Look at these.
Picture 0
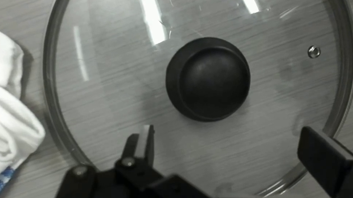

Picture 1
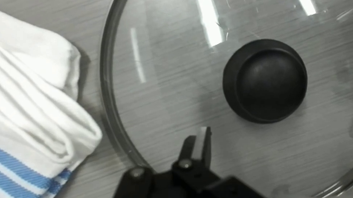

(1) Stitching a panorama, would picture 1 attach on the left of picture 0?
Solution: Yes
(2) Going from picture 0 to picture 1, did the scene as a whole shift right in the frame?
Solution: Yes
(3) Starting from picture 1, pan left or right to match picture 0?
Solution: Right
